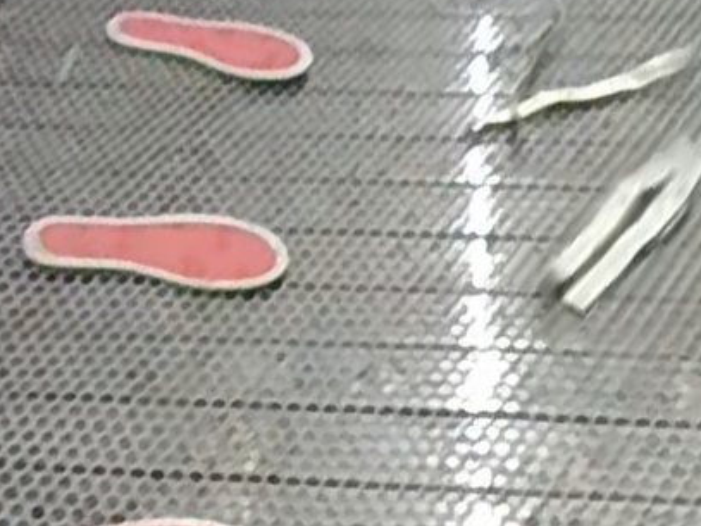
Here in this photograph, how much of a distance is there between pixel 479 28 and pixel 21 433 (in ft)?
2.01

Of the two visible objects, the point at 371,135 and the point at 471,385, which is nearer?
the point at 471,385

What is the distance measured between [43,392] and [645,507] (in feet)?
1.49

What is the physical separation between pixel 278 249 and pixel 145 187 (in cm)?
15.5

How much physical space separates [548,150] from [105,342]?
1.404ft

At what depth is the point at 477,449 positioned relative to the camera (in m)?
0.99

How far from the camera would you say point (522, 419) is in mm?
1000

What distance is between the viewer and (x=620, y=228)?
1.13 metres

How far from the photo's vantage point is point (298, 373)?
3.399 feet

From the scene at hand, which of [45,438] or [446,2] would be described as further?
[446,2]

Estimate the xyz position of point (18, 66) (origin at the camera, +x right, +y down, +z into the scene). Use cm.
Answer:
(-32.2, -19.0, 128.4)

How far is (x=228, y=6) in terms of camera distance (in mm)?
1359

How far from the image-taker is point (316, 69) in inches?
50.20

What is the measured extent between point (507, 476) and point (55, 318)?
385mm

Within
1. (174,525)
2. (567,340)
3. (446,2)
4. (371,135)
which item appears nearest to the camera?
(174,525)

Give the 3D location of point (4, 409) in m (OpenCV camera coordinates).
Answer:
(-0.264, 0.112, 1.016)

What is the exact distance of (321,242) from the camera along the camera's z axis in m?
1.13

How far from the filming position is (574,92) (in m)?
1.27

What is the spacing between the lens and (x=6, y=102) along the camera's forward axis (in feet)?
4.08

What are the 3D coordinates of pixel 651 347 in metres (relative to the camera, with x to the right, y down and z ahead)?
(0.231, 0.064, 1.045)

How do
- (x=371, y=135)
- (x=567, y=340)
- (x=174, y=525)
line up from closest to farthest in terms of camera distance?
1. (x=174, y=525)
2. (x=567, y=340)
3. (x=371, y=135)

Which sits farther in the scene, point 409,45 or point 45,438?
point 409,45

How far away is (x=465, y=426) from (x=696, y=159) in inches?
13.66
